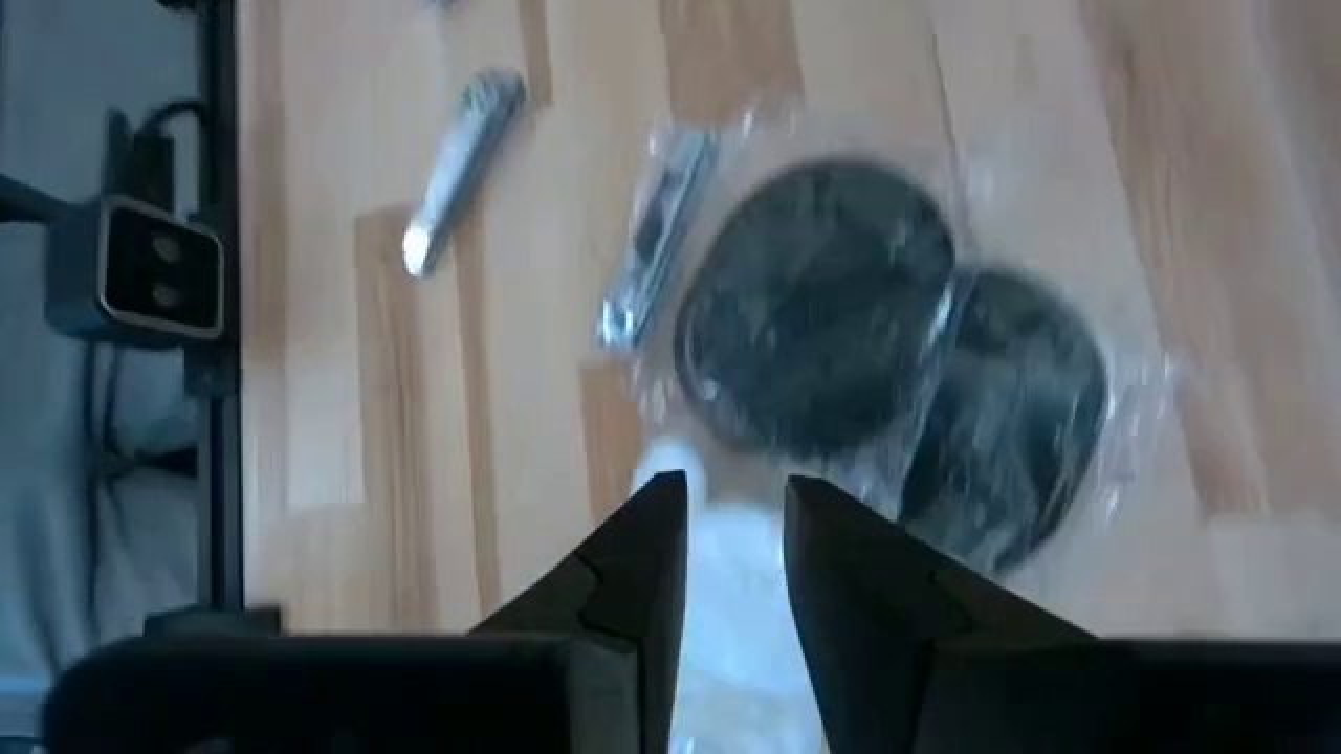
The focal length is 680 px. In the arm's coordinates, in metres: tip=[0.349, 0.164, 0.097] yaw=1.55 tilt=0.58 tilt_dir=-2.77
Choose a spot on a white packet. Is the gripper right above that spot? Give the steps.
White packet: at (721, 547)
Spot straight below the gripper: (791, 498)
Offset right in the picture ≈ -0.018 m
Offset up in the picture ≈ -0.013 m
Picture right, in the arm's axes = (cos(yaw), sin(yaw)) = (cos(1.55), sin(1.55)) = (0.021, 1.000)
Picture up, in the arm's axes = (-sin(yaw), cos(yaw)) = (-1.000, 0.021)
Move = offset right * picture right + offset up * picture up = -0.018 * (0.021, 1.000) + (-0.013) * (-1.000, 0.021) = (0.013, -0.018) m
Target = tip + move = (0.349, 0.164) + (0.013, -0.018) = (0.362, 0.146) m
Length of the move = sqrt(0.013^2 + (-0.018)^2) = 0.022 m
Lined up (within 0.02 m)? 0.022 >= 0.02, so no
